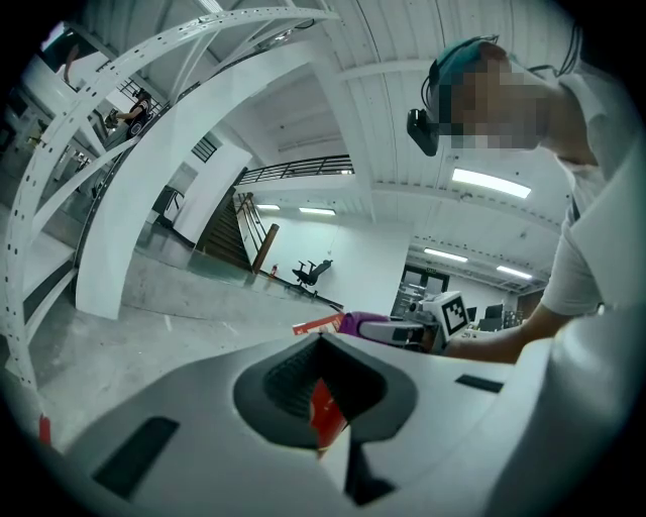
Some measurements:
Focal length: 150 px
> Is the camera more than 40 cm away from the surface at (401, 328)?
no
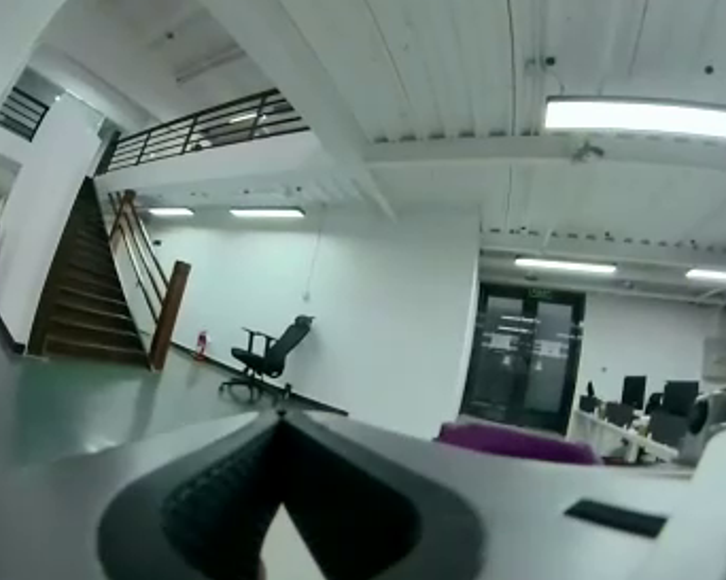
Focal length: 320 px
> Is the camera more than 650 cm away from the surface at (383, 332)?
no
